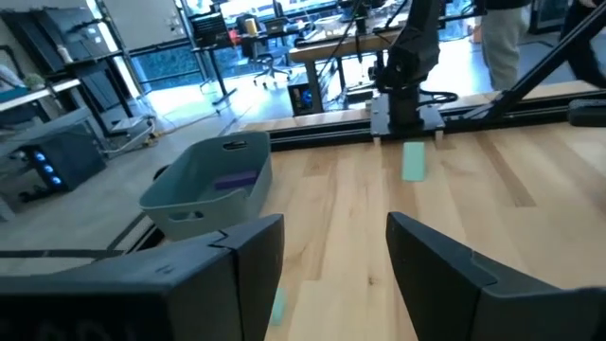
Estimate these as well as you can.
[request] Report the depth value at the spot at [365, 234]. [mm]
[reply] 369 mm
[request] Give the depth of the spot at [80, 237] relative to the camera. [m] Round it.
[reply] 2.06 m
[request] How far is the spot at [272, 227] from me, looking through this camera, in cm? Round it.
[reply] 9 cm
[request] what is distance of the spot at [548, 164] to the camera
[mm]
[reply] 411 mm
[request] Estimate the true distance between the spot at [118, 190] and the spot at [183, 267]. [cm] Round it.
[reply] 296 cm
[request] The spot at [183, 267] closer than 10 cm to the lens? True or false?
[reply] true
